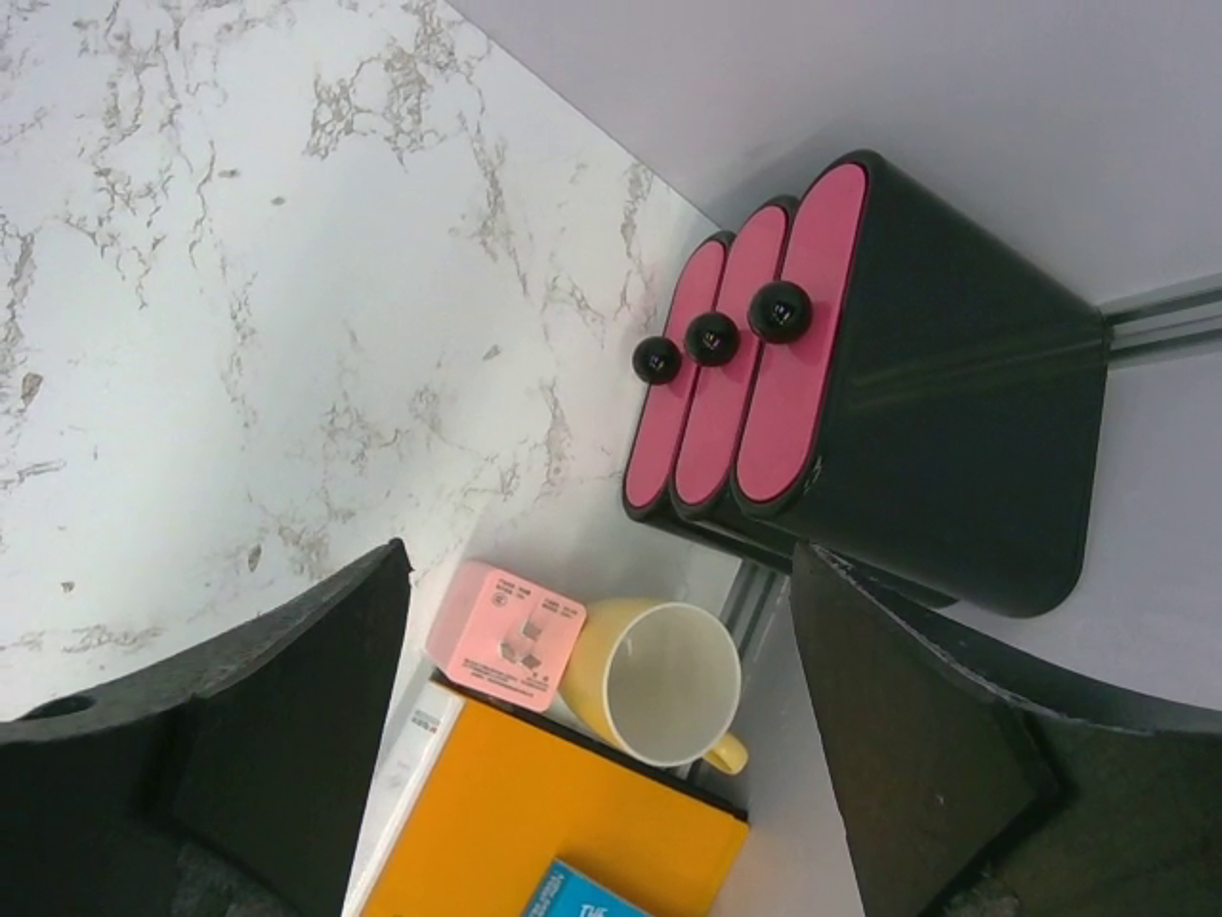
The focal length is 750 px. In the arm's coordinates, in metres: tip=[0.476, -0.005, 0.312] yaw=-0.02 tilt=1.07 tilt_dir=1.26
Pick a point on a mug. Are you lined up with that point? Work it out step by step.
Mug: pixel (652, 679)
Going straight down, the gripper lands at: (356, 562)
Error right in the image ≈ 0.153 m
Error up in the image ≈ -0.066 m
Image right, in the arm's axes = (cos(yaw), sin(yaw)) = (cos(-0.02), sin(-0.02)) = (1.000, -0.020)
Image up, in the arm's axes = (-sin(yaw), cos(yaw)) = (0.020, 1.000)
Move = error right × image right + error up × image up = 0.153 × (1.000, -0.020) + (-0.066) × (0.020, 1.000) = (0.152, -0.069) m
Target = tip + move = (0.476, -0.005) + (0.152, -0.069) = (0.628, -0.074) m
Length of the move = √(0.152² + (-0.069)²) = 0.167 m
Lined up (within 0.02 m)? 0.167 ≥ 0.02, so no
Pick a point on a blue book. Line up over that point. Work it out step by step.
Blue book: pixel (562, 883)
Going straight down, the gripper lands at: (356, 562)
Error right in the image ≈ 0.113 m
Error up in the image ≈ -0.180 m
Image right, in the arm's axes = (cos(yaw), sin(yaw)) = (cos(-0.02), sin(-0.02)) = (1.000, -0.020)
Image up, in the arm's axes = (-sin(yaw), cos(yaw)) = (0.020, 1.000)
Move = error right × image right + error up × image up = 0.113 × (1.000, -0.020) + (-0.180) × (0.020, 1.000) = (0.109, -0.182) m
Target = tip + move = (0.476, -0.005) + (0.109, -0.182) = (0.585, -0.187) m
Length of the move = √(0.109² + (-0.182)²) = 0.212 m
Lined up before moving (within 0.02 m)? 0.212 ≥ 0.02, so no
